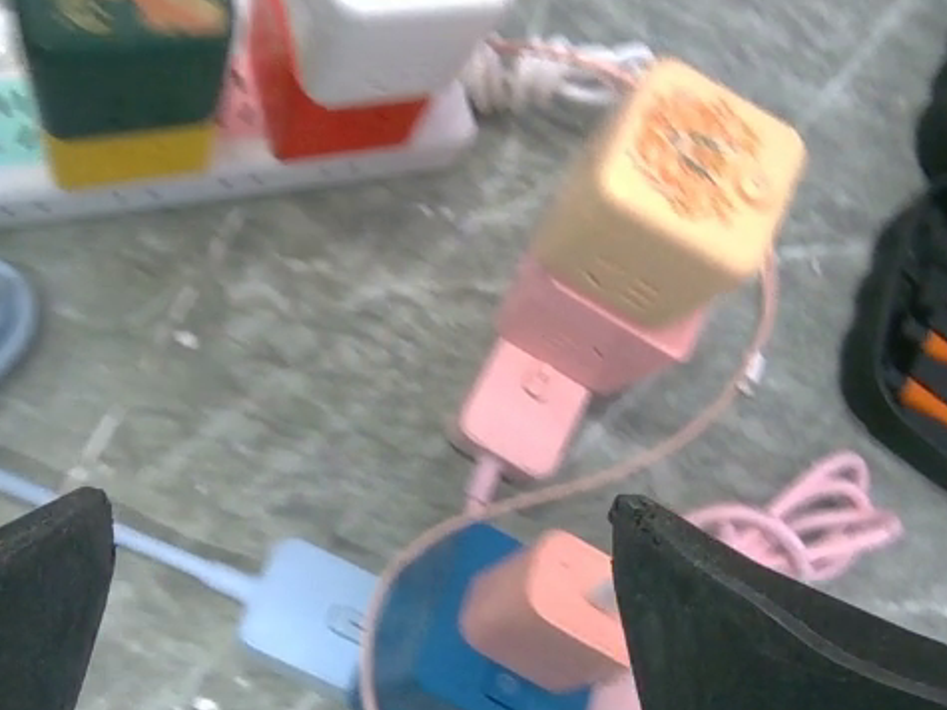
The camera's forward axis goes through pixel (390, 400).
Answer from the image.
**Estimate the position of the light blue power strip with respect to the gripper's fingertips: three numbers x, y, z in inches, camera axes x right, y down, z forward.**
-1.0, 2.5, 6.3

